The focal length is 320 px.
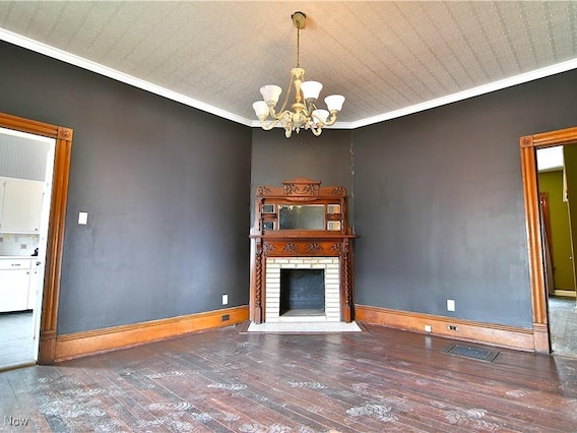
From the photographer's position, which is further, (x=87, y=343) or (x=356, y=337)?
(x=356, y=337)

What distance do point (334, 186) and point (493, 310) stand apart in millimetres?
2451

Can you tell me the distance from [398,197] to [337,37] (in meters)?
2.24

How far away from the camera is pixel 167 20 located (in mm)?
2554

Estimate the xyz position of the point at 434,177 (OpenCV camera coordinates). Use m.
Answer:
(1.83, -0.49, 3.91)

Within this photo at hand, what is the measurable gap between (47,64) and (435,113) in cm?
418

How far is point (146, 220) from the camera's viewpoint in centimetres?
356

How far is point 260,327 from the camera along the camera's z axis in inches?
158

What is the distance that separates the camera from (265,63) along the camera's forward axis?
124 inches

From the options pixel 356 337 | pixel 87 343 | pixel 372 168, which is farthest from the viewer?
pixel 372 168

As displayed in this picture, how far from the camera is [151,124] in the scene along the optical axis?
3656mm

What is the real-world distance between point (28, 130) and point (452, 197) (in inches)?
172

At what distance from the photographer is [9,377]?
8.24ft

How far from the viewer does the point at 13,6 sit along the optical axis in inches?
96.2

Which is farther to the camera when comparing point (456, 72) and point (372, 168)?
point (372, 168)

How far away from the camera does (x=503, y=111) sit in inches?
135

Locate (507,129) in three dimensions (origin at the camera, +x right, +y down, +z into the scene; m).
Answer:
(2.39, -0.95, 3.39)

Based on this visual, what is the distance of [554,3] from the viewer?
7.51ft

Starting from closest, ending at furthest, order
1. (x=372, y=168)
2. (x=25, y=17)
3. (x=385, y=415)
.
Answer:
1. (x=385, y=415)
2. (x=25, y=17)
3. (x=372, y=168)

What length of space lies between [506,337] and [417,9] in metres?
3.24

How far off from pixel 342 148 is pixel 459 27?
225 centimetres

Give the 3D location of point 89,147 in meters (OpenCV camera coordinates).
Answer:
(-1.96, -0.68, 3.18)
